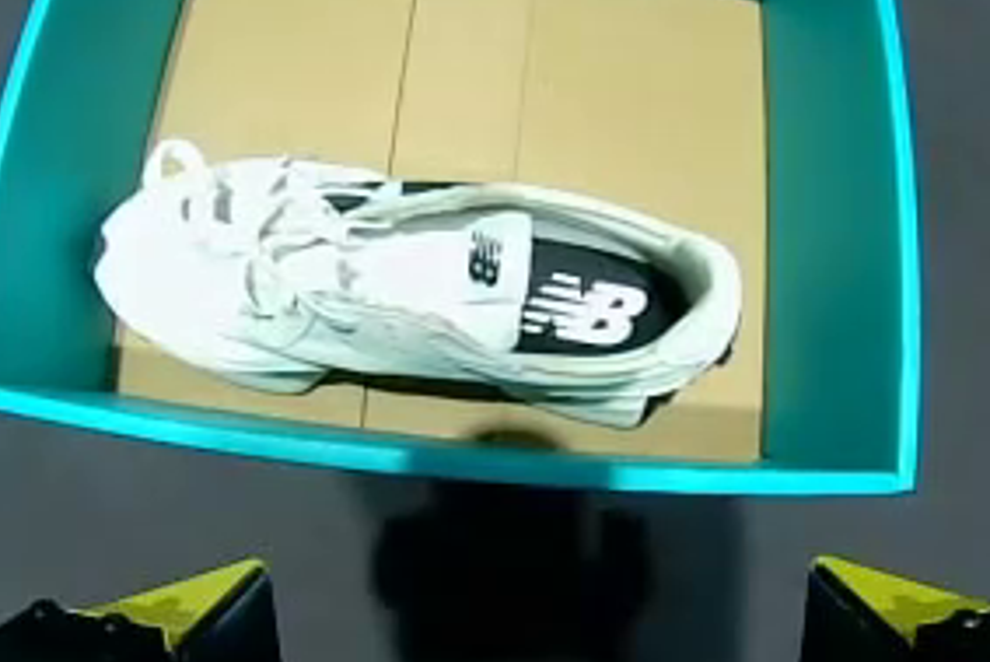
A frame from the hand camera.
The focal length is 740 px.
Prompt: Is the white sneaker @ (271, 271) too broad to fit between fingers with a 100 mm opening? Reply YES or NO.
Response: NO

Prompt: In which direction, left or right, would the white sneaker @ (271, 271) need to slide to be horizontally centred in this wrist-camera image?
Response: right

